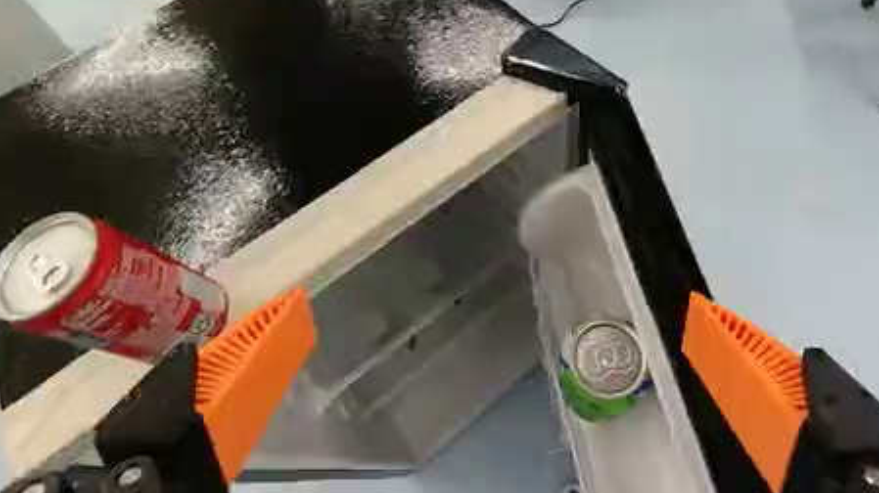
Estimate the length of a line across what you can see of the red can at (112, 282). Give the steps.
Real size ≈ 6.6 cm
Endpoints: (89, 350), (129, 237)
Size in the image = √((129 − 89)² + (350 − 237)²) = 120 px
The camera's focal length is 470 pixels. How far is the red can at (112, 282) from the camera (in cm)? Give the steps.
Depth = focal length × real size ÷ size in the image = 470 × 6.6 ÷ 120 = 25.9 cm
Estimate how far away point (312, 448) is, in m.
0.584
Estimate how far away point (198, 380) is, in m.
0.129
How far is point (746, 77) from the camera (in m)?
1.373
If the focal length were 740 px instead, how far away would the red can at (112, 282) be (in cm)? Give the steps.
Depth = focal length × real size ÷ size in the image = 740 × 6.6 ÷ 120 = 40.7 cm
